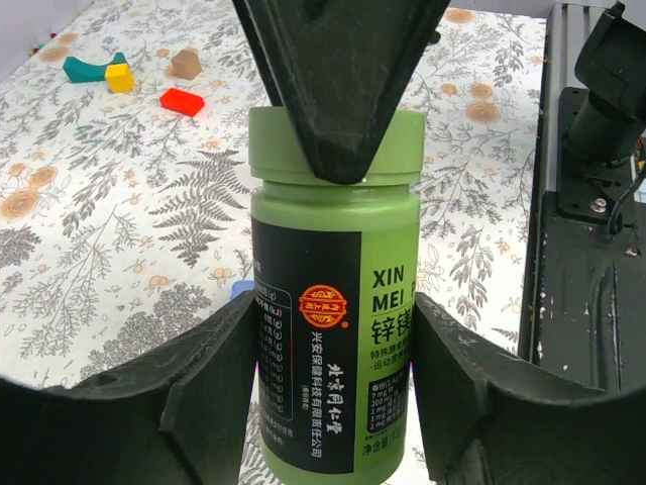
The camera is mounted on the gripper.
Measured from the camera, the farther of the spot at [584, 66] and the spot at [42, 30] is the spot at [42, 30].
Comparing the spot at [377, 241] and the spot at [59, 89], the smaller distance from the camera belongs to the spot at [377, 241].
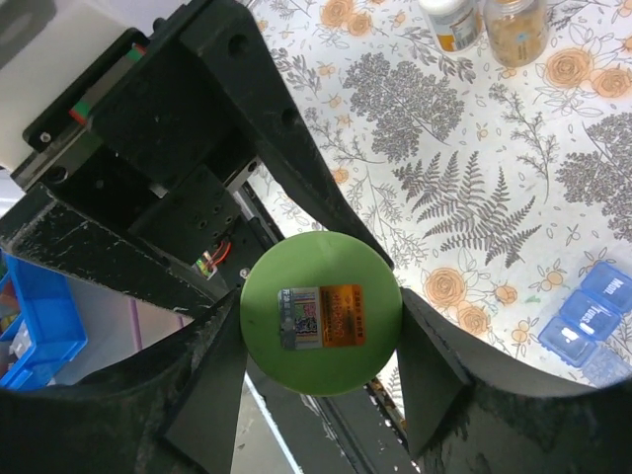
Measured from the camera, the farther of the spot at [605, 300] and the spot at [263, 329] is the spot at [605, 300].
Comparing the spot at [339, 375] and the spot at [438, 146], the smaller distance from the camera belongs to the spot at [339, 375].
